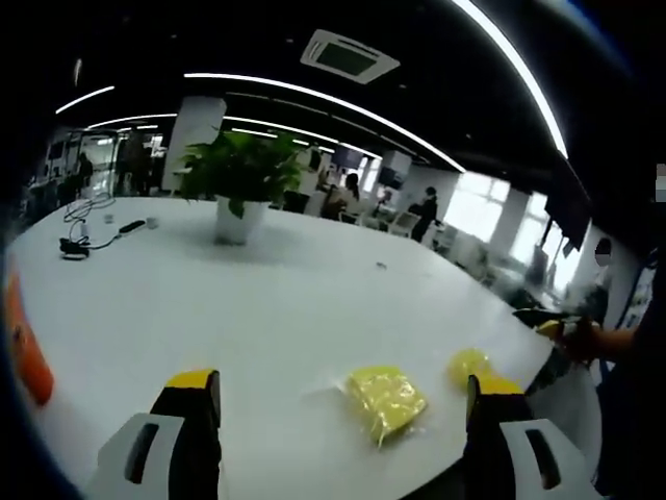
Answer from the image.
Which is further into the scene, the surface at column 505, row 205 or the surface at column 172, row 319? the surface at column 505, row 205
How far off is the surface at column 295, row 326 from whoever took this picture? around 34 centimeters
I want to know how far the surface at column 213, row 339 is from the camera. around 26 centimeters
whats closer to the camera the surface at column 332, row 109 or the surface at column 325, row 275 the surface at column 325, row 275
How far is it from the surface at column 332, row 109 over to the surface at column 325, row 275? around 523 centimeters
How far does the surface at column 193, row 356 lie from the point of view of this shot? around 21 centimeters
